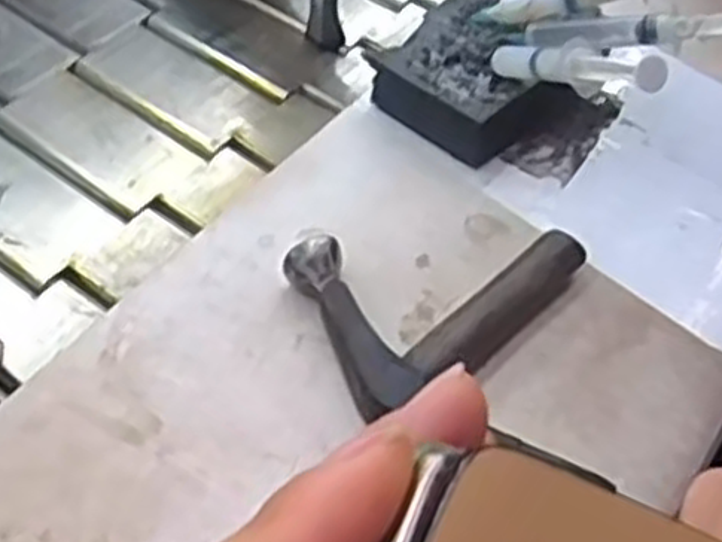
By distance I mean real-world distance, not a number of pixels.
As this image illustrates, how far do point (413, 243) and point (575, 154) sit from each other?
112 mm

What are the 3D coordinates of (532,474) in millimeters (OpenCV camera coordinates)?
(26, 31, 158)

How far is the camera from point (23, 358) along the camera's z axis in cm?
52.1

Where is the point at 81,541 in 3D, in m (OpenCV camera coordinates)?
(-0.105, 0.100, 0.402)

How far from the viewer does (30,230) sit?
0.57 metres

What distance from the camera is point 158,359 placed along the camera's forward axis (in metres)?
0.45

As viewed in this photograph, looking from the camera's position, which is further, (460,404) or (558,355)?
(558,355)

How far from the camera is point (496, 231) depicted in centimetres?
50.7

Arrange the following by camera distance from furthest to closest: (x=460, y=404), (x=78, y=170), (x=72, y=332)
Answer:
(x=78, y=170), (x=72, y=332), (x=460, y=404)

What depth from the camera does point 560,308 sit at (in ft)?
1.56

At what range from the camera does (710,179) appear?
540mm

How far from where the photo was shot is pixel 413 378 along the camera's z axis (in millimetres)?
426

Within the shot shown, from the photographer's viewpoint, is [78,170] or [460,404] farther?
[78,170]

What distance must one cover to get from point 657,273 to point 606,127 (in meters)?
0.10

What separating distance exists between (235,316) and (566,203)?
0.18 meters

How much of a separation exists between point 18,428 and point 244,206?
0.481ft

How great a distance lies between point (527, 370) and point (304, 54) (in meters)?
0.32

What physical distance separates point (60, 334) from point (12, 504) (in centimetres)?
13.1

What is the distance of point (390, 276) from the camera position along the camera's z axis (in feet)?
1.60

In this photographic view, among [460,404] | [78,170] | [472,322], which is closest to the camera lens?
[460,404]

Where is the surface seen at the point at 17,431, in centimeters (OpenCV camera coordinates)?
(-13.8, 6.3, 42.7)

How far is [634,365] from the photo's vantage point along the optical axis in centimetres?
46.2

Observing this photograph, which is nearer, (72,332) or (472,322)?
(472,322)
